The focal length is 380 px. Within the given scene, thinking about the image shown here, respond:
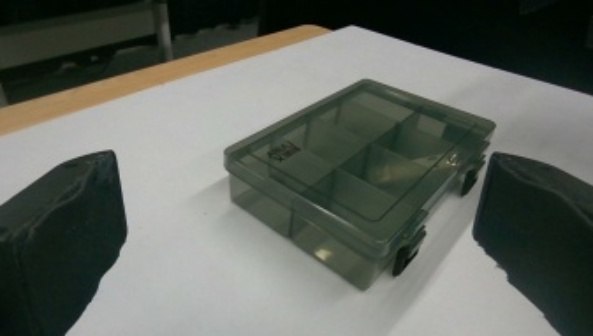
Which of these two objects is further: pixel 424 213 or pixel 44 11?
pixel 44 11

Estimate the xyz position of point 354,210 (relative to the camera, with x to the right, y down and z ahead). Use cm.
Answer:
(3.6, 2.7, 24.3)

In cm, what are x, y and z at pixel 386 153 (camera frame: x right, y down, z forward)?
(6.9, -1.1, 30.4)

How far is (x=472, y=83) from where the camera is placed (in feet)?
1.812

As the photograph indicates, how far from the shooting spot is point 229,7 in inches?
85.14

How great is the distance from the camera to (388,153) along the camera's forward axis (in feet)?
0.997

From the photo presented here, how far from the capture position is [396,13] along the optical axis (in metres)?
1.075

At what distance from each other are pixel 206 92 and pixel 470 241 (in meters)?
0.322

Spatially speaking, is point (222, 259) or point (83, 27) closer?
point (222, 259)

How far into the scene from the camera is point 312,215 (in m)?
0.240

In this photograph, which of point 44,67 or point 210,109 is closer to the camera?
point 210,109

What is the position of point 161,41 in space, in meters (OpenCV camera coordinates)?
(-0.637, -0.593, 1.773)

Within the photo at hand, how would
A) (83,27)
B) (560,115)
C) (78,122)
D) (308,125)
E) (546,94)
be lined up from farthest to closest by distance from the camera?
(83,27) → (546,94) → (560,115) → (78,122) → (308,125)

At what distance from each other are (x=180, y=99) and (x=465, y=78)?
401 mm

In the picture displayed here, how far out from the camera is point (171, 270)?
24.3cm

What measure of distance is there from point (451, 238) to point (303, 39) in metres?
0.487

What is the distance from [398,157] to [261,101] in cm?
20.2

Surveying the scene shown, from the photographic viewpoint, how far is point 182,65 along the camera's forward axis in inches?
21.85

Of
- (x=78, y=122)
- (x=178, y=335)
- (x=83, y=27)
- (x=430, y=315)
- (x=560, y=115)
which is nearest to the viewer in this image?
(x=178, y=335)

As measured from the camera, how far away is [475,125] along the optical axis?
0.337 meters

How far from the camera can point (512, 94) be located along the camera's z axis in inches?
21.09

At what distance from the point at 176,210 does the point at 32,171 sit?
0.444ft

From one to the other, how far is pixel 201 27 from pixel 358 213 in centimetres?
212.0
